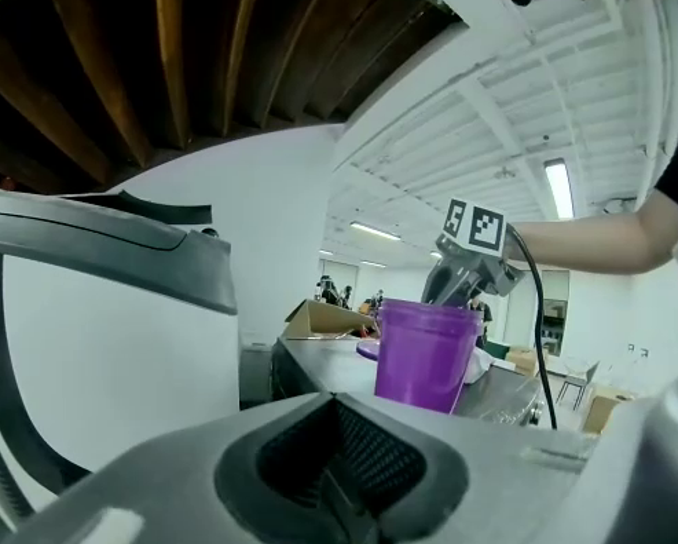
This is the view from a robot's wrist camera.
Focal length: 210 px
Find the distance between the surface at [418, 124] and the surface at [444, 367]. Report lengths in cm. Just the number.
Answer:
216.1
Quick one: depth of the surface at [418, 124]? Report lengths in cm. Just the number.
Answer:
167.9
Tell me how far into the scene the surface at [438, 292] sits, measured from the camera. Report lengths in cm. Just the number.
Answer:
33.7
Find which of the surface at [184, 189] and the surface at [493, 226] lies farther from the camera.
Answer:
surface at [184, 189]
Where along the depth axis is the surface at [146, 214], counting from the camera? Report lengths in cm. Just the number.
Answer:
25.5
From this vantage point, how far off is the surface at [351, 267]? Report lengths in cm. Just the number.
Answer:
525.8
From the camera's point of view, is the surface at [444, 367] more than 15 cm away? True or false?
Answer:
True.
Say how far the surface at [493, 226] is from the surface at [184, 189]. Report lengths in cm. Just the number.
Answer:
152.7
